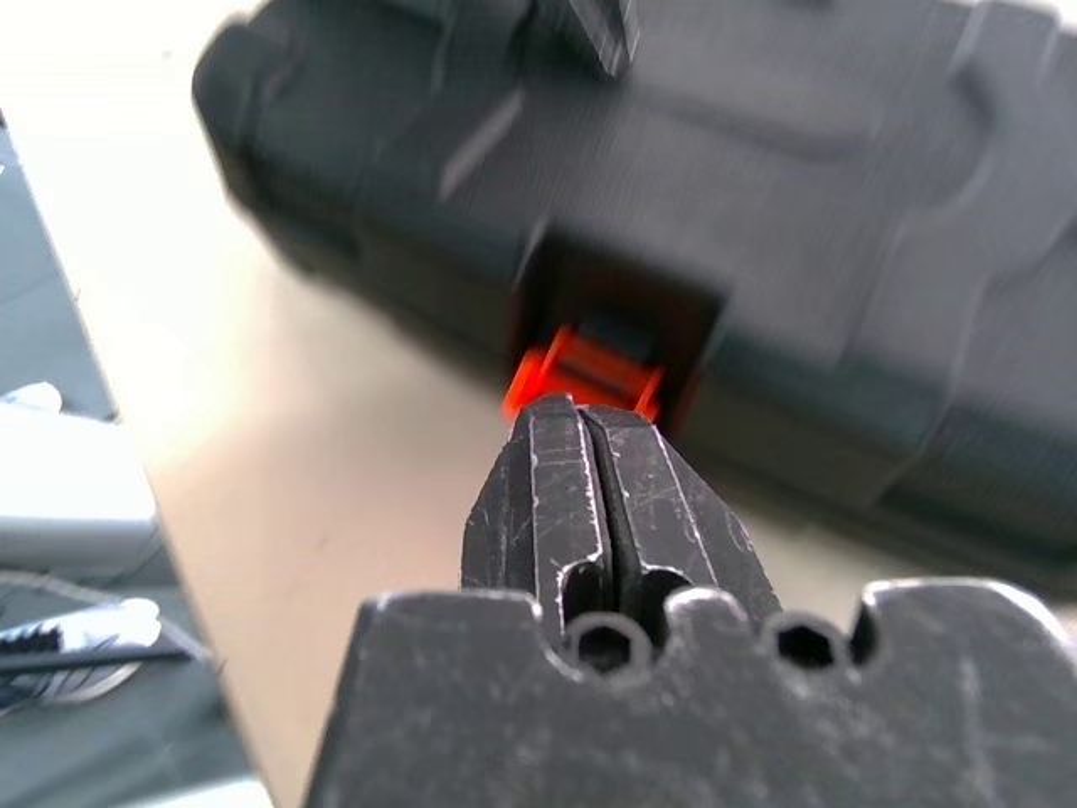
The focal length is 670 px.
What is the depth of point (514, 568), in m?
0.062
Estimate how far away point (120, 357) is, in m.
0.187
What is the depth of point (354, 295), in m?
0.193
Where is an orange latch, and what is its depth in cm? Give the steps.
Position in the image: (583, 366)
Endpoints: (516, 372), (662, 375)
Span in the image = sqrt((662 - 516)**2 + (375 - 372)**2) = 146 px
Physical span ~ 2.8 cm
Depth = focal length * physical span / span in the image = 670 * 2.8 / 146 = 12.8 cm
